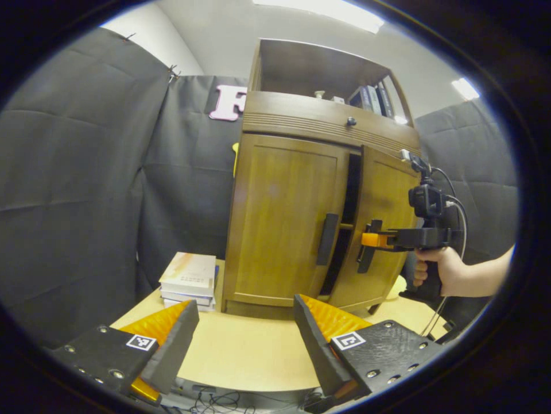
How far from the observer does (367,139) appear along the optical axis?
471 mm

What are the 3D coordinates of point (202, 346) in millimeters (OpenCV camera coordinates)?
(-182, 453, 345)

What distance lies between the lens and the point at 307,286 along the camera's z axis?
0.515 m

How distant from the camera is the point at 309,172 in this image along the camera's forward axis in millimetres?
475

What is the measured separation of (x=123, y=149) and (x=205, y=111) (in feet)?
1.905

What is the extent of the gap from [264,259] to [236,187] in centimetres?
24.1

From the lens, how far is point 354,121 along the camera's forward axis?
44.0cm

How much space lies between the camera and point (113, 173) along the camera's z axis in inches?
23.39

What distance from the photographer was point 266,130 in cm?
45.7

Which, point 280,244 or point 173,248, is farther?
point 173,248

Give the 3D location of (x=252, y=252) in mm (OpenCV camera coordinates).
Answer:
(-60, 142, 492)

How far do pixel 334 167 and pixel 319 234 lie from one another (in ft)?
0.688

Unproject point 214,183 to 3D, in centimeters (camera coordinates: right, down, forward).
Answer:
(-34.2, -15.5, 98.5)

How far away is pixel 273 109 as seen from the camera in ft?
1.494

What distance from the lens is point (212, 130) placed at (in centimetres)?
97.2

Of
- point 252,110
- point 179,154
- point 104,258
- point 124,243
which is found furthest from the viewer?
point 179,154

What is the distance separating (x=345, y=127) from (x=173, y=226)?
1.000m

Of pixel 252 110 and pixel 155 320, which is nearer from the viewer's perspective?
pixel 155 320

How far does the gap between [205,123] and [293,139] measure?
0.776 meters

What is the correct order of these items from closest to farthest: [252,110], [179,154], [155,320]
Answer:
[155,320] < [252,110] < [179,154]

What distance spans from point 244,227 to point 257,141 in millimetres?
264

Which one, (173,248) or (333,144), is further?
(173,248)

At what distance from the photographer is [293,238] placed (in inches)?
19.42
